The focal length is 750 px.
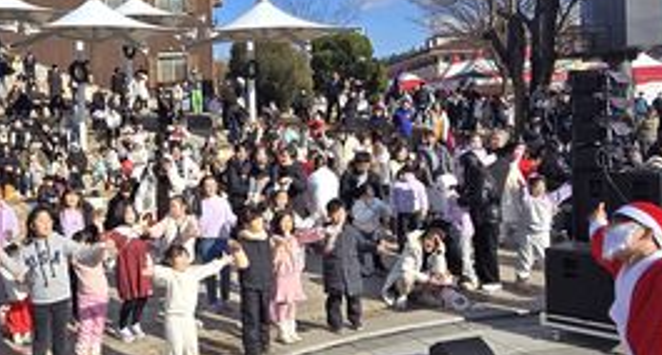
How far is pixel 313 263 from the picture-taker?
421 inches

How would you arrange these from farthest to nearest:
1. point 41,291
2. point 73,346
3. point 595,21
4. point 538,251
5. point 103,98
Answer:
point 103,98, point 595,21, point 538,251, point 73,346, point 41,291

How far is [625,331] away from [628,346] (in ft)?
0.24

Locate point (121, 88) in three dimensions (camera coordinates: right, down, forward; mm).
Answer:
(-6354, -2660, 21857)

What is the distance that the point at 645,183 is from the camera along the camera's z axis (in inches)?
299

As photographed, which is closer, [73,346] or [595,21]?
[73,346]

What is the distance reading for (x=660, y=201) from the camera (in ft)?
25.0

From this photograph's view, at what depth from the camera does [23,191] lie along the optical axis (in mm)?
12863

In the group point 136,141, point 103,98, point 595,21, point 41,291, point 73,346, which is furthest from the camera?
point 103,98

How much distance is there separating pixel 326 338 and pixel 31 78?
17.6 meters

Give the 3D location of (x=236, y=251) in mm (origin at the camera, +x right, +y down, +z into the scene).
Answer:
(-848, 634, 6578)

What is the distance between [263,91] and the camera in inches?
1072

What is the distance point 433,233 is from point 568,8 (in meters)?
21.1

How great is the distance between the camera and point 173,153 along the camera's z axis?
12.5 metres

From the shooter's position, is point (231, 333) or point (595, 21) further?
point (595, 21)

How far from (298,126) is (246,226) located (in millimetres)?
12376

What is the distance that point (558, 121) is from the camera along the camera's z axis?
1791 centimetres

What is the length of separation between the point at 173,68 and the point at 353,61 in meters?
7.84

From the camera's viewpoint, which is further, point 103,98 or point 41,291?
point 103,98

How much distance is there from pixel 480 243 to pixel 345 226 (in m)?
2.44

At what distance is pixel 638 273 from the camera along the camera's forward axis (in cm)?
388

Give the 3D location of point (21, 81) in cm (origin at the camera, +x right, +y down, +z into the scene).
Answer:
(-950, -291, 2165)

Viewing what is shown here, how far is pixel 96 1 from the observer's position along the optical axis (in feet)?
54.0
